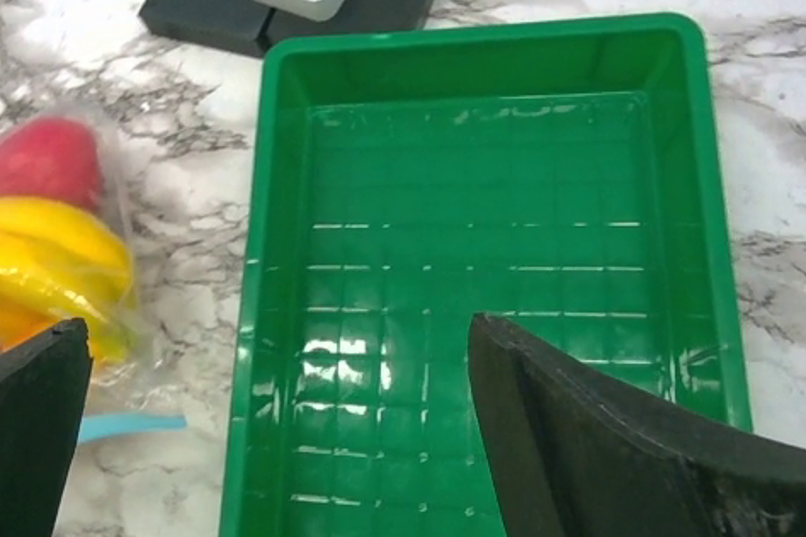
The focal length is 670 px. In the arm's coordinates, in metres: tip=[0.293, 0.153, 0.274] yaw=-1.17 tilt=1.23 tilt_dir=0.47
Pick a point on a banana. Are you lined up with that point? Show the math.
Banana: pixel (36, 274)
Where the gripper would land if it went straight down: (391, 431)
Error right in the picture: about -0.170 m
Error up in the picture: about 0.075 m
Picture right, in the arm's axes = (cos(yaw), sin(yaw)) = (cos(-1.17), sin(-1.17)) = (0.390, -0.921)
Picture up, in the arm's axes = (-sin(yaw), cos(yaw)) = (0.921, 0.390)
Move = error right * picture right + error up * picture up = -0.170 * (0.390, -0.921) + 0.075 * (0.921, 0.390) = (0.003, 0.186) m
New position = tip + move = (0.293, 0.153) + (0.003, 0.186) = (0.296, 0.339) m
Distance to move = sqrt(0.003^2 + 0.186^2) = 0.186 m
Lined up (within 0.02 m)? 0.186 >= 0.02, so no
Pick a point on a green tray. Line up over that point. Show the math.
Green tray: pixel (519, 172)
Where the gripper would land if it went straight down: (391, 431)
Error right in the picture: about 0.089 m
Error up in the picture: about 0.153 m
Picture right, in the arm's axes = (cos(yaw), sin(yaw)) = (cos(-1.17), sin(-1.17)) = (0.390, -0.921)
Picture up, in the arm's axes = (-sin(yaw), cos(yaw)) = (0.921, 0.390)
Move = error right * picture right + error up * picture up = 0.089 * (0.390, -0.921) + 0.153 * (0.921, 0.390) = (0.176, -0.022) m
New position = tip + move = (0.293, 0.153) + (0.176, -0.022) = (0.469, 0.131) m
Distance to move = sqrt(0.176^2 + (-0.022)^2) = 0.177 m
Lined up before moving (within 0.02 m)? 0.177 >= 0.02, so no
